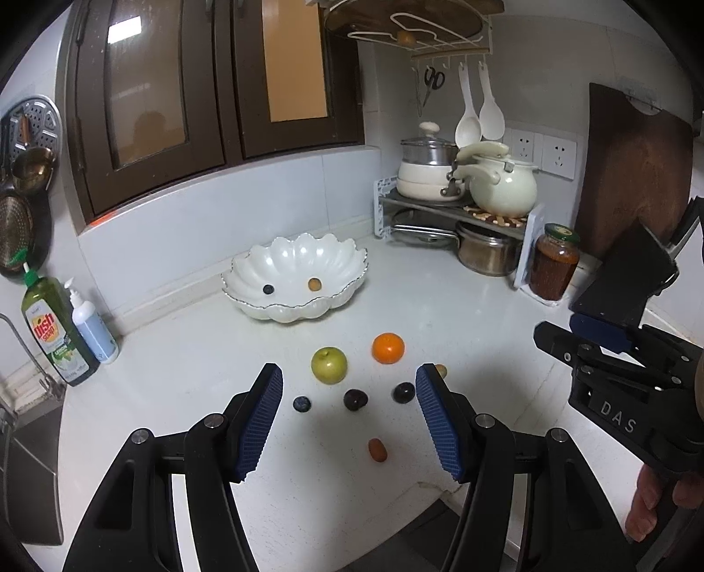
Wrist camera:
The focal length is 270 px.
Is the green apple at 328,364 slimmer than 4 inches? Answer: Yes
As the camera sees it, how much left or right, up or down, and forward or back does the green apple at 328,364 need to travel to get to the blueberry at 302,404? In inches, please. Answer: Left 1.3 inches, down 1.9 inches and back 0.7 inches
